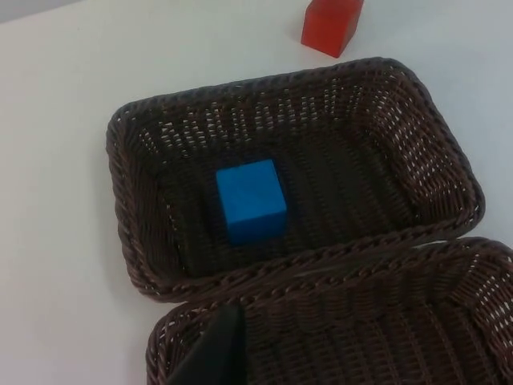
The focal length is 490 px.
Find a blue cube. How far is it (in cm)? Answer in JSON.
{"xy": [250, 201], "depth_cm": 39.5}
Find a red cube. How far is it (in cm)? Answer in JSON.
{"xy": [330, 24], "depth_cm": 53.6}
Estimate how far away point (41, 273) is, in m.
0.42
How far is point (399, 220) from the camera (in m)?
0.46
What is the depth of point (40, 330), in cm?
40.1
